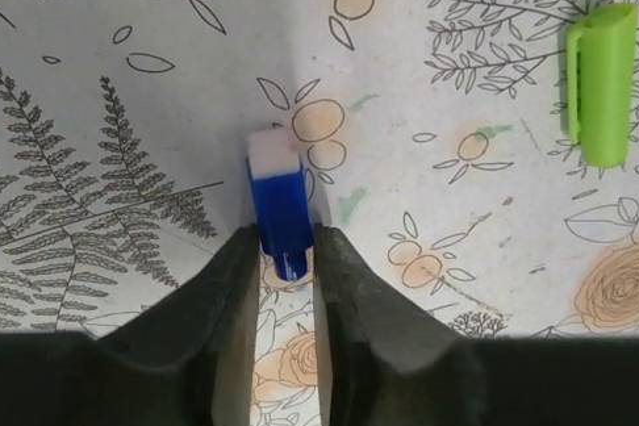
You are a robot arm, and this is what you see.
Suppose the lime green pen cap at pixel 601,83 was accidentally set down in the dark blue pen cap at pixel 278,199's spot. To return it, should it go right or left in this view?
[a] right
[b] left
a
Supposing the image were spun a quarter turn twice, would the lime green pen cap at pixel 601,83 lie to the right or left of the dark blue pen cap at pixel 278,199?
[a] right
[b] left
b
